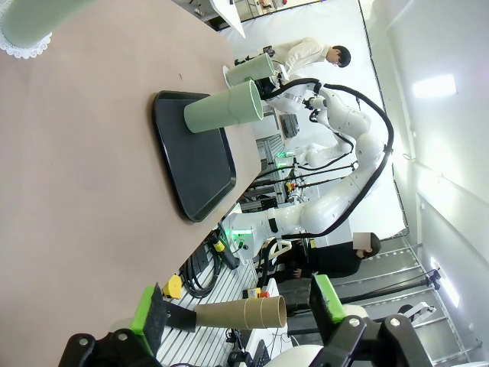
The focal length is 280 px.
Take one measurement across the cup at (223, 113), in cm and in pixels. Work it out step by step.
True span ~ 6.8 cm
Opposite edges: (219, 93), (226, 125)
Span in the image = sqrt((226 - 219)**2 + (125 - 93)**2) = 33 px
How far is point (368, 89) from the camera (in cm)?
283.1
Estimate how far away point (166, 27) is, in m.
0.570
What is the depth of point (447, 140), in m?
2.599
